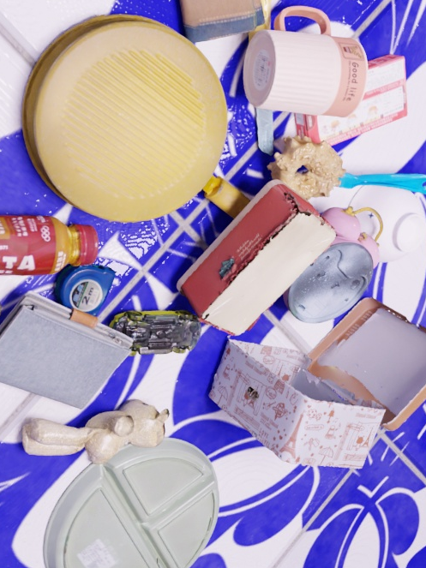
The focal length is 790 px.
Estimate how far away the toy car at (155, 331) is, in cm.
86.4
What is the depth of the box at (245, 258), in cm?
85.7
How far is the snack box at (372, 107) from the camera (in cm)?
92.4
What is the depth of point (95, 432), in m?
0.820
